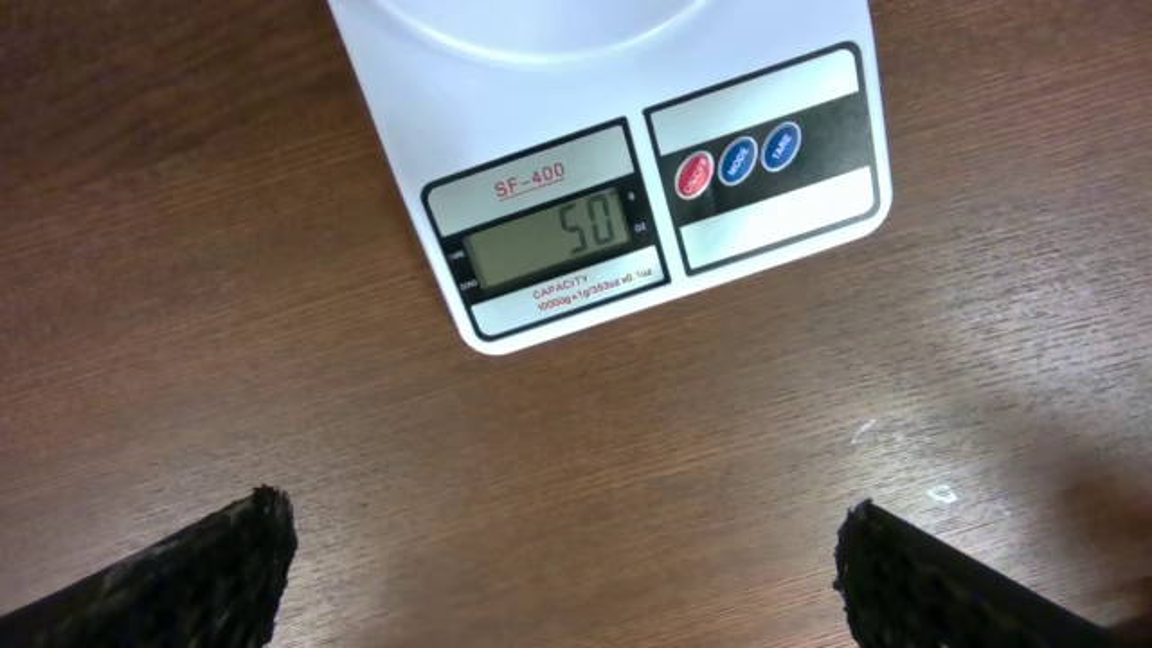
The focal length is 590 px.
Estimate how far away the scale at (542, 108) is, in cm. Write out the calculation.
Physical size ≈ 15.9 cm
Edge pixels: (395, 178), (890, 178)
Size in the image = 890 - 395 = 495 px
Distance = focal length · physical size / size in the image = 590 · 15.9 / 495 = 19.0 cm
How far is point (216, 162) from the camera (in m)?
0.199
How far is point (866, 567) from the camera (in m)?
0.090
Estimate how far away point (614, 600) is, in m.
0.241
